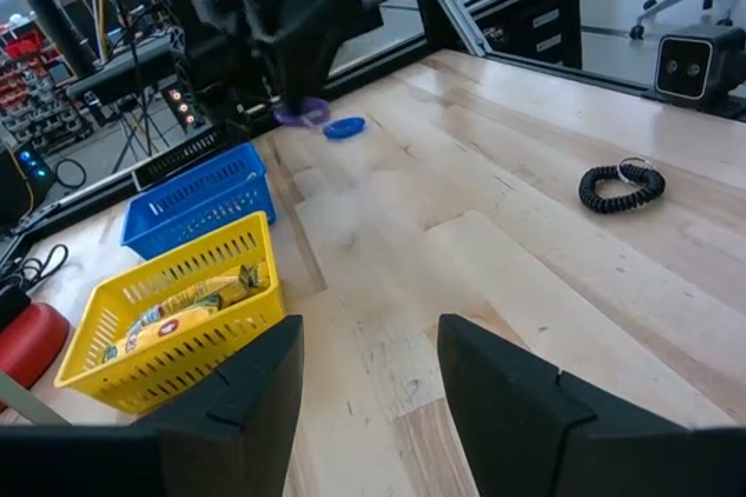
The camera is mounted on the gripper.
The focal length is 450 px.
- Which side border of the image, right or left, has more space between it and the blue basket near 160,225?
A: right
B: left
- A
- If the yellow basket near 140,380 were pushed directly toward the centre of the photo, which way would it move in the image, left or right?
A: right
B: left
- A
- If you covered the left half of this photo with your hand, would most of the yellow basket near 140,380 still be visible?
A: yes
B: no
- B
